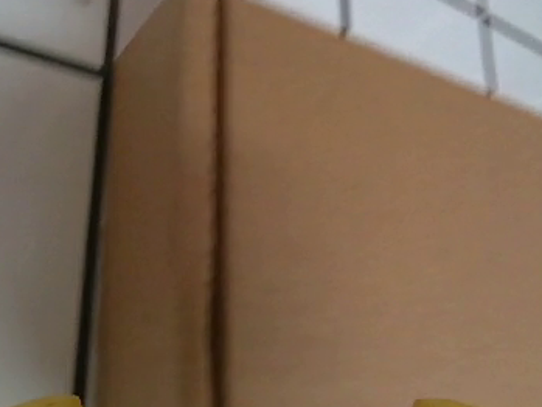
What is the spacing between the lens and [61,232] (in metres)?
0.16

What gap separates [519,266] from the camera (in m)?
0.20

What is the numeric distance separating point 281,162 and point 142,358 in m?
0.06

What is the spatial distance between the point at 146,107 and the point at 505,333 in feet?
0.41

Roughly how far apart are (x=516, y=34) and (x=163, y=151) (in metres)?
0.27

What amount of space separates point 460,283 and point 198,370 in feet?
0.29

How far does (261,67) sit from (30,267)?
78 mm

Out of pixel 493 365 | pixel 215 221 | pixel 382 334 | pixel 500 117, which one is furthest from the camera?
pixel 500 117

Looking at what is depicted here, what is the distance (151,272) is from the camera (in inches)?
5.55

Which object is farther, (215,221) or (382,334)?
(382,334)

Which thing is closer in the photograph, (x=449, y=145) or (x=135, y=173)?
(x=135, y=173)

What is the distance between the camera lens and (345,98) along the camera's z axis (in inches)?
6.51

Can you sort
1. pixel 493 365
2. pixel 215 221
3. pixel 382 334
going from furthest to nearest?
pixel 493 365 > pixel 382 334 > pixel 215 221

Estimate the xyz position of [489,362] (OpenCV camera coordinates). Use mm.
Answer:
(62, 45, 178)

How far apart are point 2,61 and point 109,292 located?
0.07 metres

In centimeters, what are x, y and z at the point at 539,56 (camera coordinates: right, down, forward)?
(15.1, -8.3, 35.2)

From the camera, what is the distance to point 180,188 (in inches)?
5.33

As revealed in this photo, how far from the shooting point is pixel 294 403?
0.440 feet

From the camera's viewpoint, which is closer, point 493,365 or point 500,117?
point 493,365

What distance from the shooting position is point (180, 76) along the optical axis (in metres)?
0.14

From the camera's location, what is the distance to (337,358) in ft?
0.47

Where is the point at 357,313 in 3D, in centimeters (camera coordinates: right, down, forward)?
(2.1, 2.7, 15.2)

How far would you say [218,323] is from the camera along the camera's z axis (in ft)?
0.42
